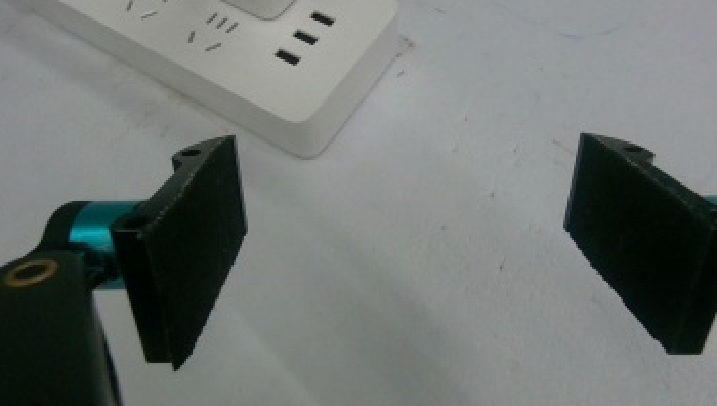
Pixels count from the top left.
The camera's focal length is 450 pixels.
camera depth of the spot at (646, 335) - 0.169 m.
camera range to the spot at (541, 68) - 0.227 m.
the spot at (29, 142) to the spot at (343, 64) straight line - 0.162 m.
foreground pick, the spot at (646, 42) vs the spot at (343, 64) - The spot at (343, 64).
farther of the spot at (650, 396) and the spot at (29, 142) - The spot at (29, 142).
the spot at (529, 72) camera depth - 0.226 m.
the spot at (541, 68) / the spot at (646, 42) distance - 0.062 m.
